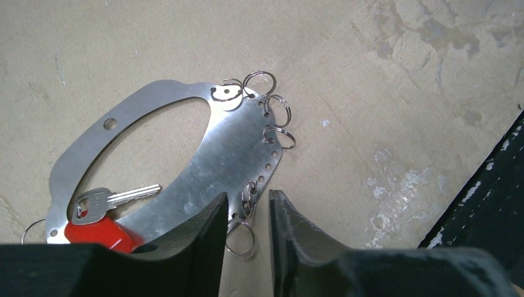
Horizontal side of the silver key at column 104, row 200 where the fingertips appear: right
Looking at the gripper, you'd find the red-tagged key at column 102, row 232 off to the left in this shot.
